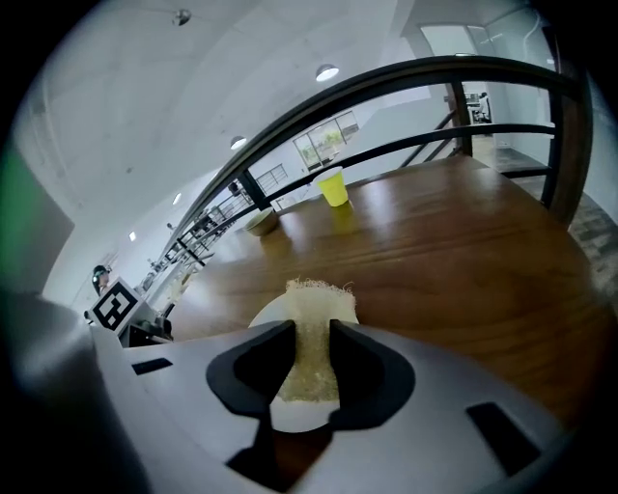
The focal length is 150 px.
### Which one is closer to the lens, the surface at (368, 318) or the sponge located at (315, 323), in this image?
sponge located at (315, 323)

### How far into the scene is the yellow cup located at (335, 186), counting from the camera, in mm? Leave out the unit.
312

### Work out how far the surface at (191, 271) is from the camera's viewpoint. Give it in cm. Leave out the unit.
110.8

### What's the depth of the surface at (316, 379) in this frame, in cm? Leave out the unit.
9.6

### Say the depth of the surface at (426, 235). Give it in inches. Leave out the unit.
6.5

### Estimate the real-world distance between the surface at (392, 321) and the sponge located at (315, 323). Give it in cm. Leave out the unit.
7.6

